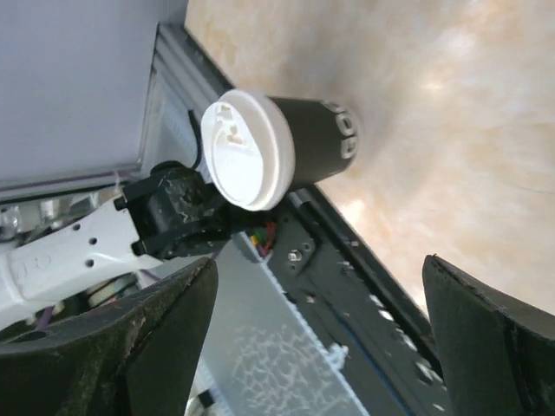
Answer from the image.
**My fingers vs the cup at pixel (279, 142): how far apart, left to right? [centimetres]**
Just about 3 centimetres left.

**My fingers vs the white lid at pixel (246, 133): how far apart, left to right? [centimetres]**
Just about 5 centimetres left.

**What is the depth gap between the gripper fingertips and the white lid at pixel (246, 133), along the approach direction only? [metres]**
Roughly 0.12 metres ahead of the tips.

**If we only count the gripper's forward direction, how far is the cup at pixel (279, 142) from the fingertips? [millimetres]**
Still 117 millimetres.

